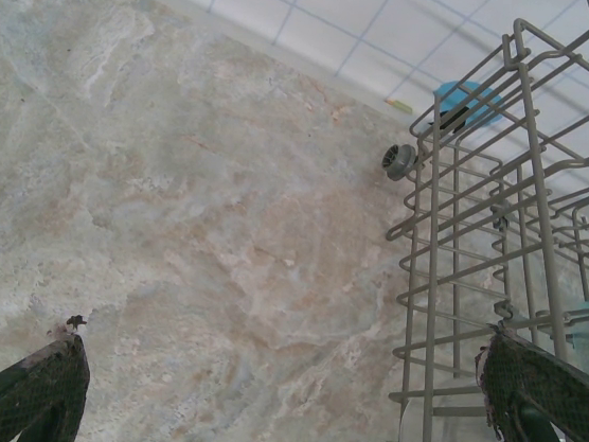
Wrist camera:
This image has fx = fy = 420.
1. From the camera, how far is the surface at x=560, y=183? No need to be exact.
about 562 millimetres
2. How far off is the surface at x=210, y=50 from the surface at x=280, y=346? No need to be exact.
about 272 millimetres
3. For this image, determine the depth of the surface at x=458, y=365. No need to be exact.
about 336 millimetres
